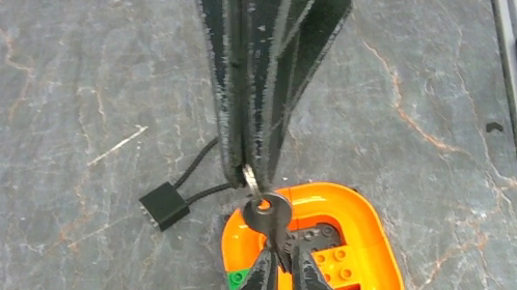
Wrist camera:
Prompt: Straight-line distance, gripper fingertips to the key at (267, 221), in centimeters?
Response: 2.0 centimeters

